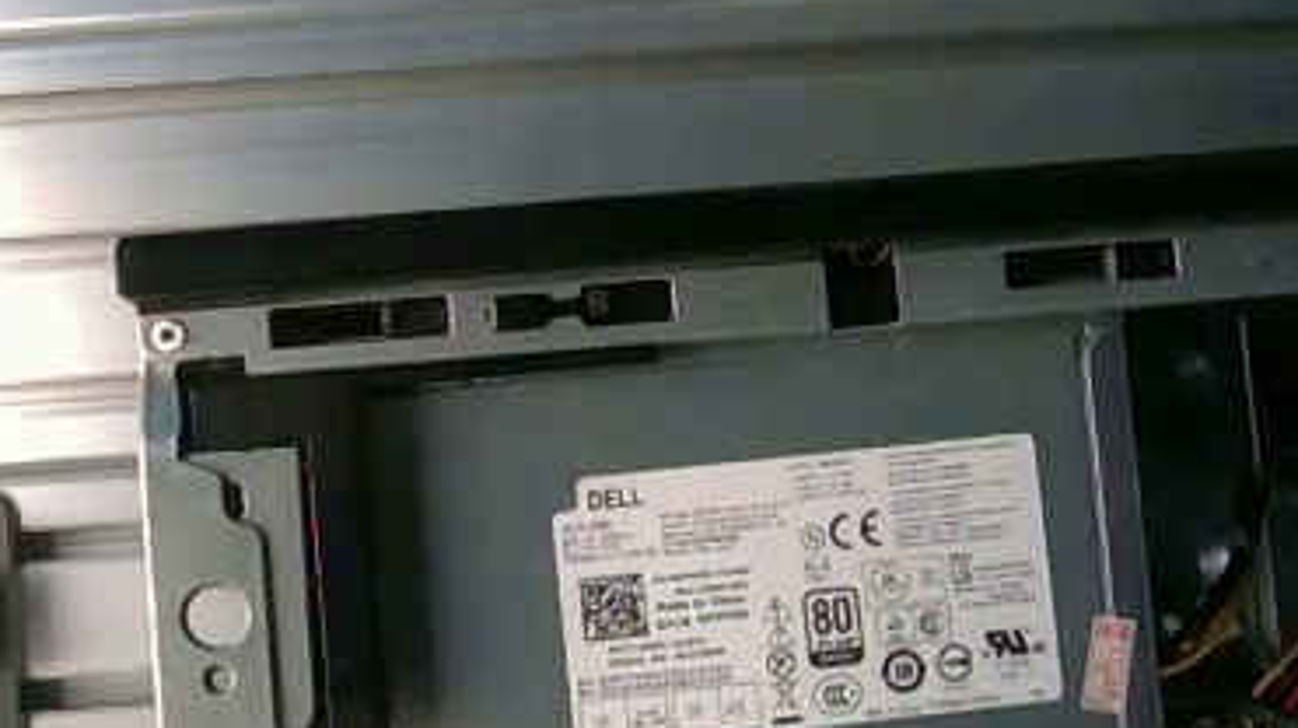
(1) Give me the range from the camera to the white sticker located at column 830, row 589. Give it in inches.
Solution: about 8.5 inches
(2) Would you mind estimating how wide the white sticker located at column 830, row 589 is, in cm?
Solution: about 4.1 centimetres
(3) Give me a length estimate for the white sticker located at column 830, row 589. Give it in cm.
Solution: about 7.7 centimetres
